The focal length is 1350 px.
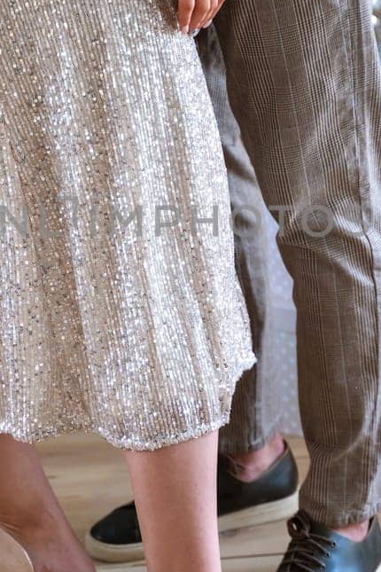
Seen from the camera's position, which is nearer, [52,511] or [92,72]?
[92,72]

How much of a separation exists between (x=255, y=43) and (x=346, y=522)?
0.51m

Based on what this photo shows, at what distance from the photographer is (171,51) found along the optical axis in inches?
42.0

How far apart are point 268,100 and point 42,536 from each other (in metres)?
0.49

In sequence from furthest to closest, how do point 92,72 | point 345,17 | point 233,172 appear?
point 233,172, point 345,17, point 92,72

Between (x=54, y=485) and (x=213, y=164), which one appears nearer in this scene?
(x=213, y=164)

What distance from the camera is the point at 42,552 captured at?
4.49 ft

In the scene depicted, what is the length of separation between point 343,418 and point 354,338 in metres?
0.09

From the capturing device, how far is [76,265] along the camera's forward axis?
108cm

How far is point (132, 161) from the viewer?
3.44 feet

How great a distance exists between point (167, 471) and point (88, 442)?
2.56 ft

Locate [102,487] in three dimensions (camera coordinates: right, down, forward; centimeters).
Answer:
(-11, 26, 174)

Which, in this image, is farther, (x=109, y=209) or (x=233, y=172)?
(x=233, y=172)

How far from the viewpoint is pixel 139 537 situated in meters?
1.58

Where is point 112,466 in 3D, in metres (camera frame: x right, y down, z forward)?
(-0.10, 0.24, 1.79)

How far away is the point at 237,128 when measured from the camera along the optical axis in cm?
149

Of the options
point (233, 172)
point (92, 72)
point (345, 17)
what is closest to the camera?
point (92, 72)

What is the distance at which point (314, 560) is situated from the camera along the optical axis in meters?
1.42

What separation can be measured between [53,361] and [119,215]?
5.9 inches

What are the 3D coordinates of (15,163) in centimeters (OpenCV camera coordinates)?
(-14, -10, 108)

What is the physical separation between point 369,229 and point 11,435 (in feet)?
1.33

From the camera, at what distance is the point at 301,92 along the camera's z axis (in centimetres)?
127

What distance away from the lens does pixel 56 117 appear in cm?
106
